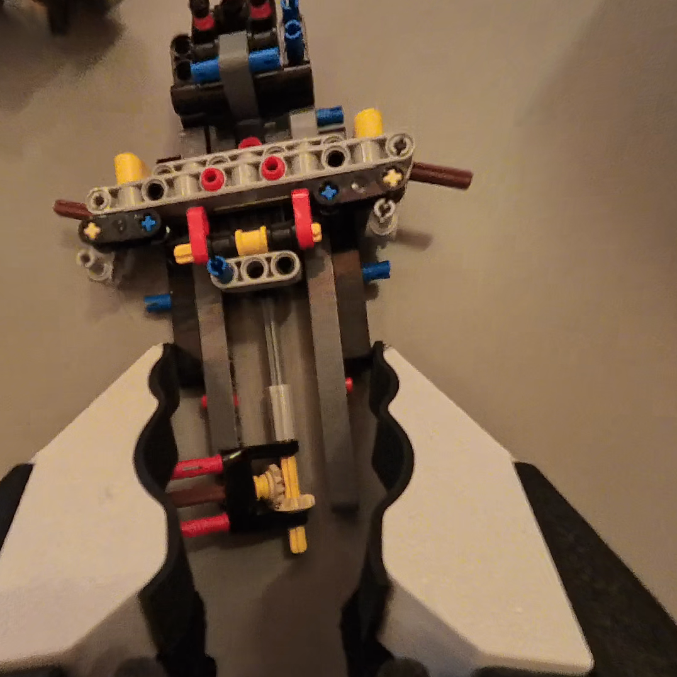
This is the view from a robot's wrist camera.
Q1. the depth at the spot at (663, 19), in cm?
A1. 18.1 centimeters

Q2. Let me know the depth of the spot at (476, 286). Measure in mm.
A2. 163 millimeters

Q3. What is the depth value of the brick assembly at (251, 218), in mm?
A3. 145 millimeters

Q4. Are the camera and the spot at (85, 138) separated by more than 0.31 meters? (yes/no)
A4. No

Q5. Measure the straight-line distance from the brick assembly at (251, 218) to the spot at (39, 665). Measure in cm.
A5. 11.8 centimeters

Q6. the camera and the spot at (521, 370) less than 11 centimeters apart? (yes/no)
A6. No

